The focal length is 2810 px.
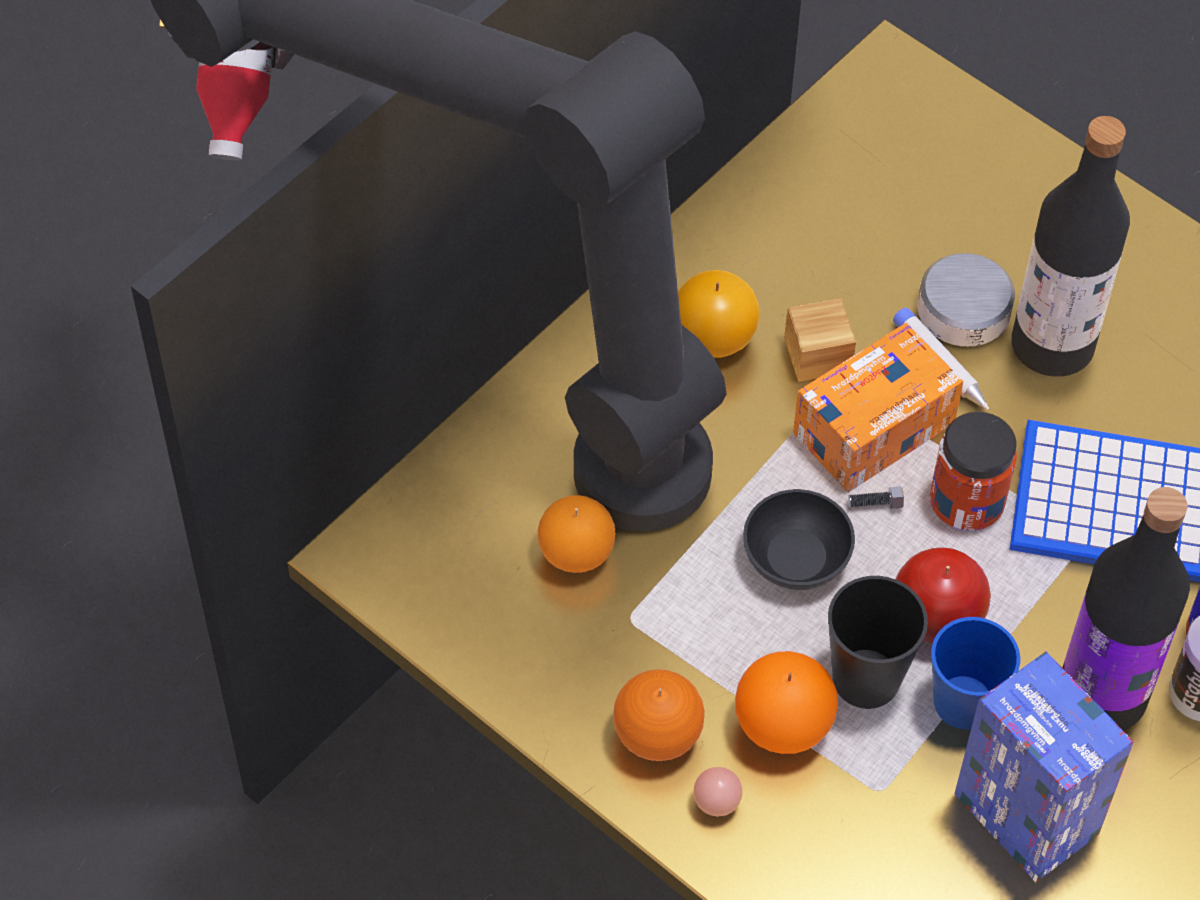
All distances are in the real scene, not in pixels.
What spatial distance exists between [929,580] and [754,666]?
0.165 m

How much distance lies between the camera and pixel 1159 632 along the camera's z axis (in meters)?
2.187

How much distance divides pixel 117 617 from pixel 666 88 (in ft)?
4.100

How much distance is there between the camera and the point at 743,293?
8.146 feet

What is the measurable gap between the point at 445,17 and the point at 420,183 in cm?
30.4

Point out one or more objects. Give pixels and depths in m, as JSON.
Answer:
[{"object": "bottle", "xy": [1074, 260], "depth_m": 2.373}, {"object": "ball", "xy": [718, 791], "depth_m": 2.253}]

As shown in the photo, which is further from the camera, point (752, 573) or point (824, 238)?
point (824, 238)

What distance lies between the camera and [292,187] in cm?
226.6

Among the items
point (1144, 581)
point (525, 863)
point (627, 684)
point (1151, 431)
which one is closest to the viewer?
point (1144, 581)

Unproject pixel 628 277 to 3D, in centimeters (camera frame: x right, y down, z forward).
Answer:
(2.2, -13.4, 218.3)

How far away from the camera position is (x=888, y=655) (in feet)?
7.721

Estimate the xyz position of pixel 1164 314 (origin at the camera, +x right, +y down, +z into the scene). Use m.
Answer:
(0.513, -0.123, 2.556)

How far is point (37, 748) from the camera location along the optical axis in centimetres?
299.3

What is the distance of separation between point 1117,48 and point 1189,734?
56.02 inches

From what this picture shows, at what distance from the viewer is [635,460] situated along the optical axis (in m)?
2.323

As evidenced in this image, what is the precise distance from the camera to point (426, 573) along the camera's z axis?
240.3 centimetres

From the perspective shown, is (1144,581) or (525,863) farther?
(525,863)

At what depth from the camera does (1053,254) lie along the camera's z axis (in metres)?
2.382
